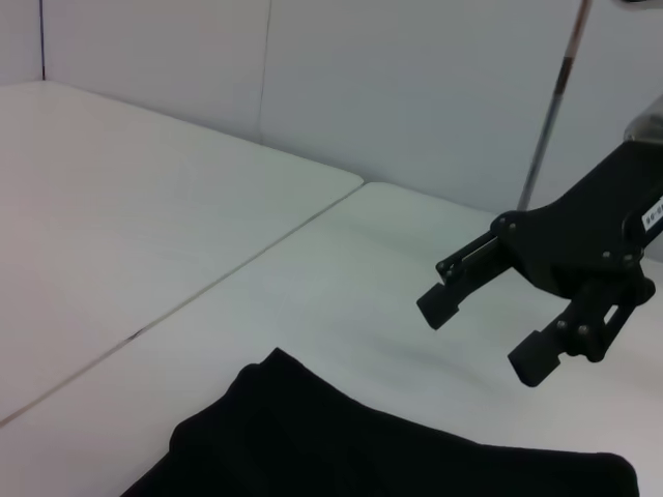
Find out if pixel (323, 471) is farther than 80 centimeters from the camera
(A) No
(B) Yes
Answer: (A) No
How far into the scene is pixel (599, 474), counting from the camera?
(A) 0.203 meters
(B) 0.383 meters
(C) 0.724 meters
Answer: (B) 0.383 meters
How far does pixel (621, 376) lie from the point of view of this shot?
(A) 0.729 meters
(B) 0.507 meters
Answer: (B) 0.507 meters
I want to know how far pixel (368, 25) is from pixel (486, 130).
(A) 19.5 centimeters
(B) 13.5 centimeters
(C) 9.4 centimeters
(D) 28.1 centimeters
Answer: (A) 19.5 centimeters
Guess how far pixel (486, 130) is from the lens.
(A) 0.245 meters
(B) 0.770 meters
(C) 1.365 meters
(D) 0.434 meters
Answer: (B) 0.770 meters
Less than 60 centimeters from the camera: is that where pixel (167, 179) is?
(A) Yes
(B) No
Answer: (B) No
